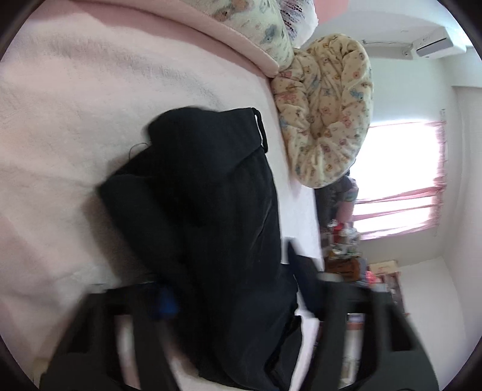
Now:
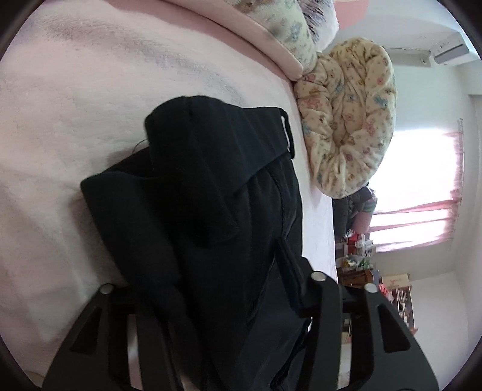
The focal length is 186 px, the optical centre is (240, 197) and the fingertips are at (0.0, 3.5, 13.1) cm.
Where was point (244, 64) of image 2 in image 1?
[223, 67]
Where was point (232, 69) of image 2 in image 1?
[211, 74]
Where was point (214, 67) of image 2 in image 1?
[194, 74]
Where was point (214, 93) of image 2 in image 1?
[195, 98]
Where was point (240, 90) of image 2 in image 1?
[218, 93]
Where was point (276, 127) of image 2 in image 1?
[250, 125]
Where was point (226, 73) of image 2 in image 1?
[206, 78]
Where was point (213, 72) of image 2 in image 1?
[193, 79]
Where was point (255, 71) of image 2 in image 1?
[233, 73]
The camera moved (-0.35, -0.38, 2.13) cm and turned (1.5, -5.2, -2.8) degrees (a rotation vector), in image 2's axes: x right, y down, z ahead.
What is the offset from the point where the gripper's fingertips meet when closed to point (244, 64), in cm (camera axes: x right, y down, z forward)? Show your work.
Same point in image 1: (223, 67)
Lens distortion: large, but it mostly cancels out here
Without the rotation = (223, 67) rotated by (-1.5, 5.2, 2.8) degrees = (246, 74)
Disparity in y = 74 − 64 = 10 px
Pixels from centre = 74 − 197 = -123 px
Depth = (focal length × move down − pixels from centre × move ahead) / disparity = (186 × (-0.38) − (-123) × 2.13) / 10 = (-70.68 − (-261.99)) / 10 = 191.31 / 10 = 19.1 cm
Right of the camera ≈ 0.5 cm
Down from the camera ≈ -16.8 cm
From the fingertips = (right, down, depth) − fingertips = (0.5, -16.8, 19.1) − (0.0, 3.5, 13.1) = (0.5, -20.3, 6.0) cm
Would the fingertips close on that exact spot? no
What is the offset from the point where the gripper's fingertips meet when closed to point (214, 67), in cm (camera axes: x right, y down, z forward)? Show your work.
Same point in image 1: (194, 74)
Lens distortion: too large to triangulate
Depth by eye ≈ 13.9 cm
Right of the camera ≈ -2.4 cm
Down from the camera ≈ -11.9 cm
From the fingertips = (right, down, depth) − fingertips = (-2.4, -11.9, 13.9) − (0.0, 3.5, 13.1) = (-2.4, -15.4, 0.8) cm
Would the fingertips close on that exact spot? no
